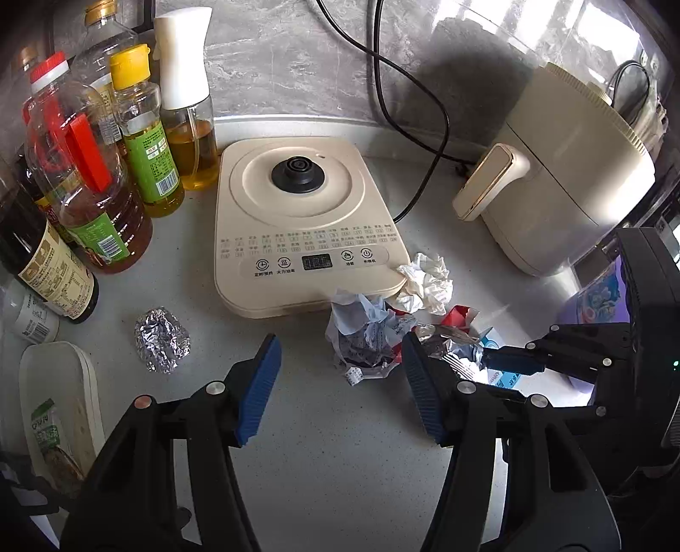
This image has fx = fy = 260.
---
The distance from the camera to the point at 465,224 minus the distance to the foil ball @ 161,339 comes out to 0.171 meters.
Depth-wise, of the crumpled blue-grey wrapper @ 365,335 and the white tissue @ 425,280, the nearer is the crumpled blue-grey wrapper.
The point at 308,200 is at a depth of 0.244 meters.
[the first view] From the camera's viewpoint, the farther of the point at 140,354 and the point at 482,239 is the point at 482,239.
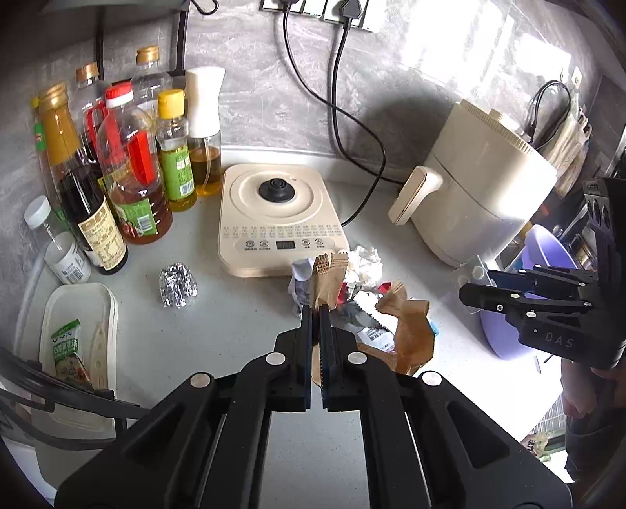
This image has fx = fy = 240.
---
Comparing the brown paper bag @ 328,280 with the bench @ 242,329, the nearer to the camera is the brown paper bag.
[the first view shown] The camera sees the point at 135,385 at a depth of 0.150 meters.
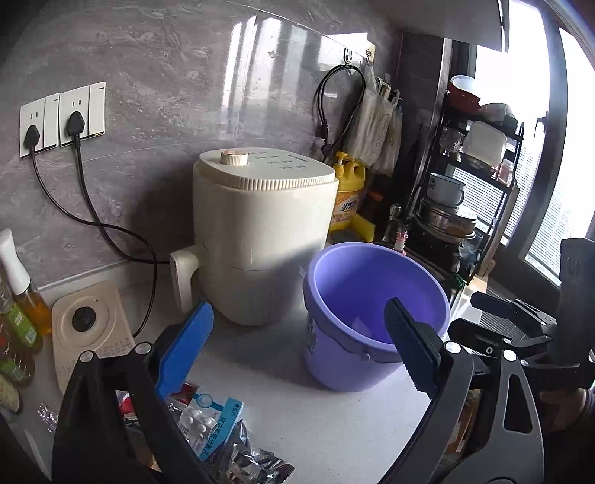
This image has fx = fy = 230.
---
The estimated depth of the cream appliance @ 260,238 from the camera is 0.273 meters.
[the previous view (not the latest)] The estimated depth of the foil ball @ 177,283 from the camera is 0.227 meters.
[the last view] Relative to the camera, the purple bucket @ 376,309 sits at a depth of 0.363 meters.
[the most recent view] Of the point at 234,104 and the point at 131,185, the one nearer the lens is the point at 131,185.
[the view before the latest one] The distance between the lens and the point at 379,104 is 0.354 meters.
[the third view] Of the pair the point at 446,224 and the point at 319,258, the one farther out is the point at 446,224.
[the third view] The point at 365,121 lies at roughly 0.551 meters from the camera.
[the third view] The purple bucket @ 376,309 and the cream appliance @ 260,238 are 0.234 meters apart.
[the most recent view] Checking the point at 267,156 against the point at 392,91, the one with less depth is the point at 267,156.
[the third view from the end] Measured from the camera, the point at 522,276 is 0.296 meters away.
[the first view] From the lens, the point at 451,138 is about 0.347 meters away.
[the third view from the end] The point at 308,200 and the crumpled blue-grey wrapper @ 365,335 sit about 0.144 meters from each other.
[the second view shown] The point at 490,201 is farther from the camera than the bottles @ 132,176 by 0.057 meters.
